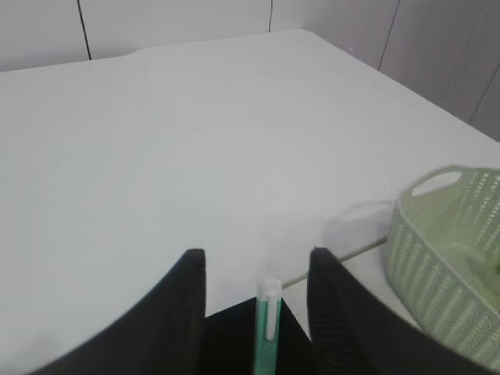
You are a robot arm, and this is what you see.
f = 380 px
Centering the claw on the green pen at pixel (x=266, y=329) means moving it 1cm right and 10cm down.
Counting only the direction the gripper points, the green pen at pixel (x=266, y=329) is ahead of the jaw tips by 8cm.
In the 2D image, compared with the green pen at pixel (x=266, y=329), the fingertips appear higher.
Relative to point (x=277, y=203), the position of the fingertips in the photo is lower.
